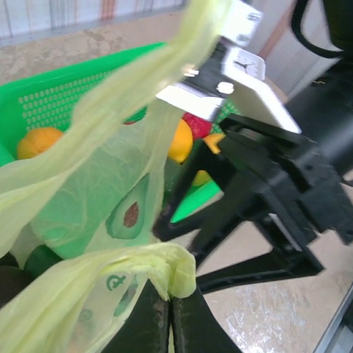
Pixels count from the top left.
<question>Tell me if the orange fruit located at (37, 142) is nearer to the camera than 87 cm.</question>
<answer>yep</answer>
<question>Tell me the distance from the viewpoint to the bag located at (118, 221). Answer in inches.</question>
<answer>8.9 in</answer>
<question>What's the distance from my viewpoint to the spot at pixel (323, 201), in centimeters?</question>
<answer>13.4 cm</answer>
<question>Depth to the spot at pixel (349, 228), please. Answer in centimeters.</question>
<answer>14.2 cm</answer>
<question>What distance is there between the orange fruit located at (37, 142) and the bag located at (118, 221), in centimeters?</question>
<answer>19.7 cm</answer>
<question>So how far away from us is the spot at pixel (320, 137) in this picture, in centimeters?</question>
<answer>15.2 cm</answer>
